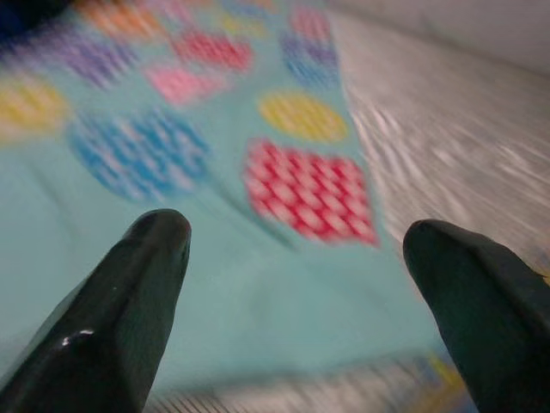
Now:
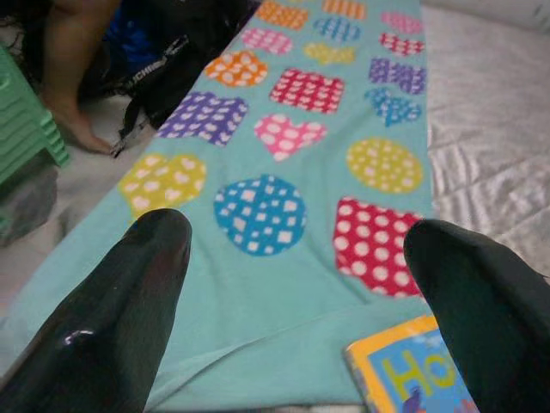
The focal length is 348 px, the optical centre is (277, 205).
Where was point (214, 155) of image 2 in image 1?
[83, 90]
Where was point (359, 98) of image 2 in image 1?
[270, 61]
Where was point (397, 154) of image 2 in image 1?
[316, 108]
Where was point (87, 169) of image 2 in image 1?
out of view
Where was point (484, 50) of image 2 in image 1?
[385, 43]
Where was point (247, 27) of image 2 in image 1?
out of view
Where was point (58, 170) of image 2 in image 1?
out of view
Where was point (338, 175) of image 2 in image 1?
[250, 123]
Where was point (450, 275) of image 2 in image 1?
on the gripper
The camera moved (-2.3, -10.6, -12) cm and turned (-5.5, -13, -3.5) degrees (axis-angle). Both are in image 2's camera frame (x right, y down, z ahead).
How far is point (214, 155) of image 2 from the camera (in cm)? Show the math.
In image 1: (83, 90)
Lens distortion: small
Corrected for the turn = (83, 90) rotated by (5.5, 13, 3.5) degrees = (179, 55)
Shift in y = 55 − 155 = -100 px
Pixels from centre = 55 − 205 = -150 px
Depth = (focal length × move down − pixels from centre × move ahead) / shift = (348 × (-10.6) − (-150) × (-12)) / (-100) = (-3688.8 − 1800) / (-100) = -5488.8 / (-100) = 54.9 cm
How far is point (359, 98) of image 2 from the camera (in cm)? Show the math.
In image 1: (270, 61)
Lens distortion: small
Corrected for the turn = (270, 61) rotated by (5.5, 13, 3.5) degrees = (362, 18)
Shift in y = 18 − 98 = -80 px
Pixels from centre = 18 − 205 = -187 px
Depth = (focal length × move down − pixels from centre × move ahead) / shift = (348 × (-10.6) − (-187) × (-12)) / (-80) = (-3688.8 − 2244) / (-80) = -5932.8 / (-80) = 74.2 cm
